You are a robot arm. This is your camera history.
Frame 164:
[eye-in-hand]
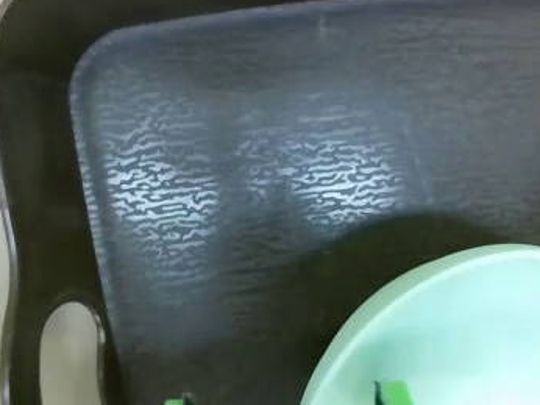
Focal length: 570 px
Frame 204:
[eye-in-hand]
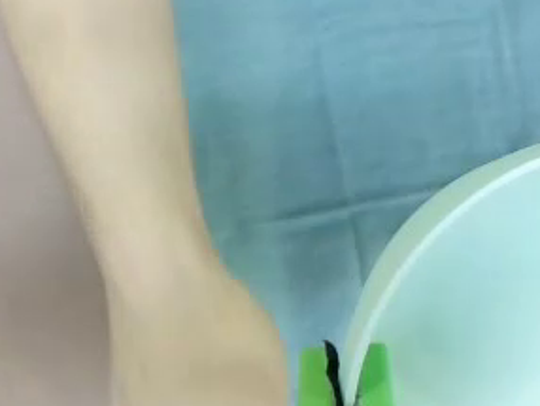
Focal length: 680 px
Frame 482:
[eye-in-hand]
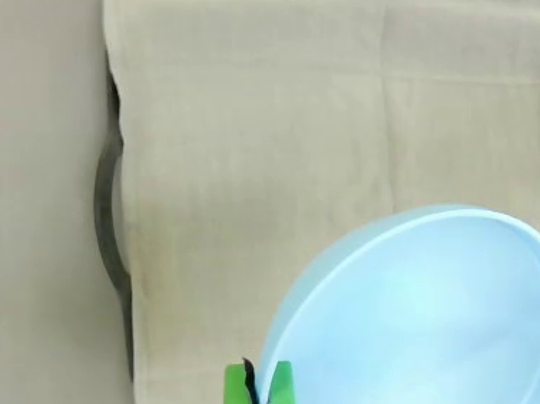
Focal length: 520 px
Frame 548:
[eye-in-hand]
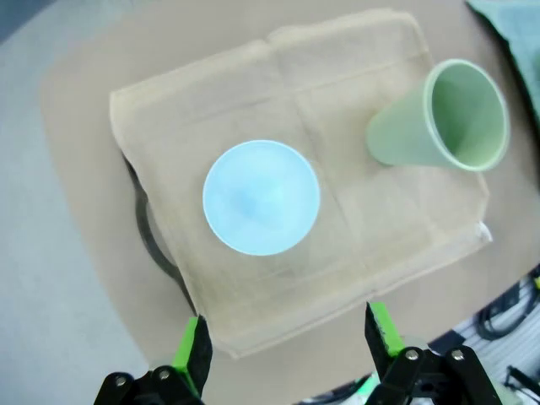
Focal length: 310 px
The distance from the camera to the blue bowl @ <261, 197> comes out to 12.5 in.
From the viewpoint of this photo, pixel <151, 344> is 13.6 in away.
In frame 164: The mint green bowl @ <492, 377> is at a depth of 6.6 in.
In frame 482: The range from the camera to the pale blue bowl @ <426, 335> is 6.7 in.
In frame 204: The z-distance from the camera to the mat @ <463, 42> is 15.8 in.
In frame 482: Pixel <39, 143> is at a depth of 13.3 in.
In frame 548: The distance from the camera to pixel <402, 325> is 15.7 in.
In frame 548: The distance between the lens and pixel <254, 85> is 13.0 in.
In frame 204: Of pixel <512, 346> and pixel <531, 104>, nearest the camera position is pixel <512, 346>.
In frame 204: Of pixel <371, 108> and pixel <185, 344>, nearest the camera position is pixel <185, 344>.
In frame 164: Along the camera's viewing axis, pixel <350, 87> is 7.0 in out.
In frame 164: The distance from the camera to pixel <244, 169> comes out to 6.8 in.
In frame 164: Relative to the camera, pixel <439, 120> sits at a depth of 7.3 in.
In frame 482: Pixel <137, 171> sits 14.0 in from the camera.
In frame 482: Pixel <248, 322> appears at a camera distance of 14.6 in.
